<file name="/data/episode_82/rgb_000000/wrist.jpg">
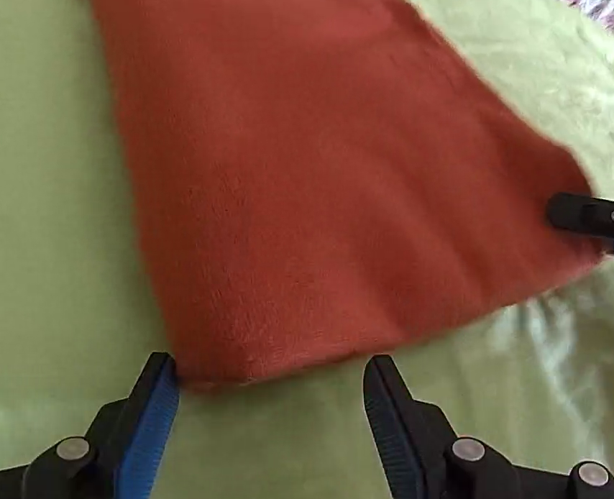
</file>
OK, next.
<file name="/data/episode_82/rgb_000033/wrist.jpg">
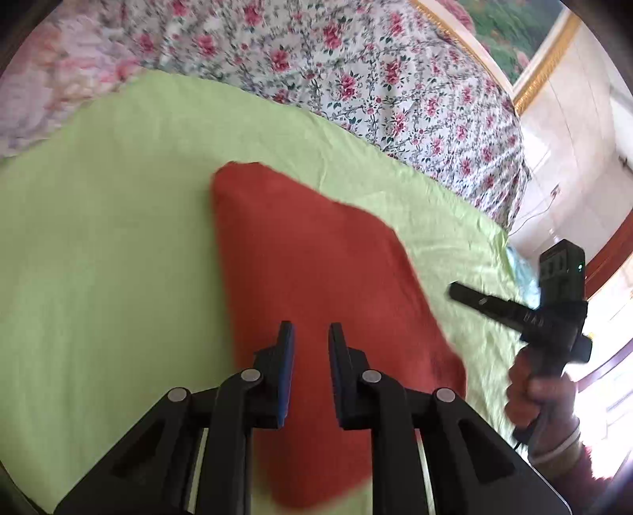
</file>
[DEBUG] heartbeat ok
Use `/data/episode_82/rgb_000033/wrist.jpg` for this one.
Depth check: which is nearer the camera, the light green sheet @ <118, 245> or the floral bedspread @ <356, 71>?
Between the light green sheet @ <118, 245> and the floral bedspread @ <356, 71>, the one that comes first in depth is the light green sheet.
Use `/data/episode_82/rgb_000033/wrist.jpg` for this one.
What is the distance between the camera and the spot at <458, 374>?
The spot at <458, 374> lies at roughly 9.0 inches from the camera.
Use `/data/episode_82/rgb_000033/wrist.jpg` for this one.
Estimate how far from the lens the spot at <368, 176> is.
In camera coordinates, the spot at <368, 176> has a depth of 17.2 inches.
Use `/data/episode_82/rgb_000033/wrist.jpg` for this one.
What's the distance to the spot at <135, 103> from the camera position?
The distance between the lens and the spot at <135, 103> is 9.3 inches.
